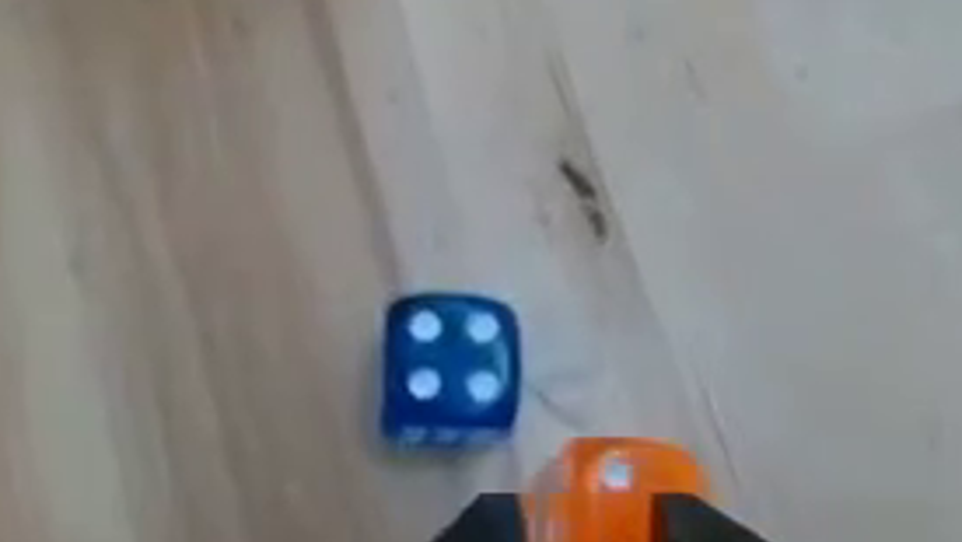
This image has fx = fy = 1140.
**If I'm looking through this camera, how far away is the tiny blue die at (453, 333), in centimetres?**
The camera is 11.6 cm from the tiny blue die at (453, 333).

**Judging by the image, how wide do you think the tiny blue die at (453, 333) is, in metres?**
I'd estimate 0.014 m.

